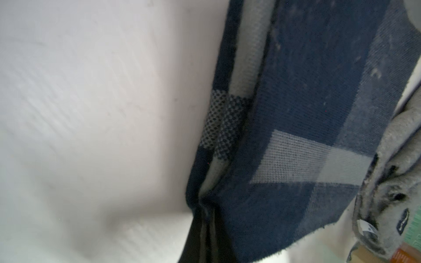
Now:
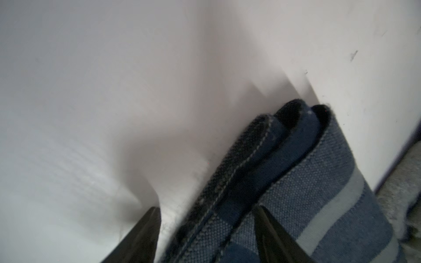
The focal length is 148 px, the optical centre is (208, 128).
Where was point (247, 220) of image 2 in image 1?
moved
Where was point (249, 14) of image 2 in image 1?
out of view
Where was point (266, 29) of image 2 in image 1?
out of view
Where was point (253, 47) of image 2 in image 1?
out of view
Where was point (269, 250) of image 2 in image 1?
on the gripper
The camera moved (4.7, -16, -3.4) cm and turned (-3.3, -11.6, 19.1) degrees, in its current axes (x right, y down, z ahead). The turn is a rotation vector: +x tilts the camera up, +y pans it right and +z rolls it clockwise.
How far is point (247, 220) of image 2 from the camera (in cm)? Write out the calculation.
In image 1: it moved, so can't triangulate
Depth ~ 9.2 cm
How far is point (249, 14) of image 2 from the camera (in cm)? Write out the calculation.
In image 1: out of view, so can't triangulate
Depth ~ 9.2 cm
